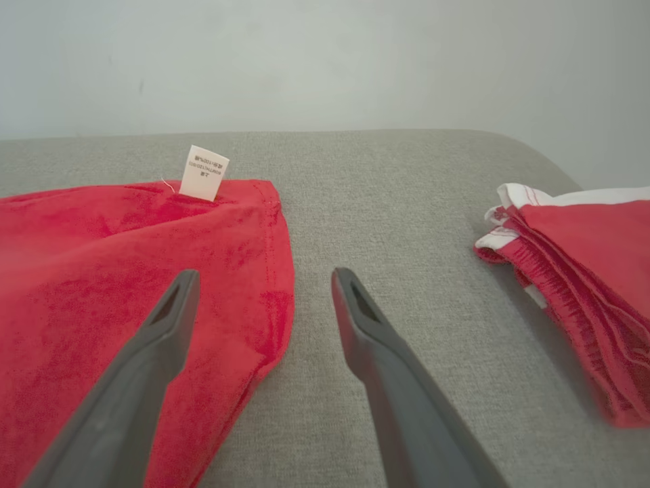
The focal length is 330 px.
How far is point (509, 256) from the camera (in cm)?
19.1
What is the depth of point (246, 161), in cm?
30.3
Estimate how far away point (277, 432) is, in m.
0.155
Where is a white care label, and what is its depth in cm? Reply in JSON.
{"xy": [204, 165], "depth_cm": 21.3}
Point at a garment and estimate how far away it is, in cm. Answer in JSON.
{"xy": [598, 246], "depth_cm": 16.5}
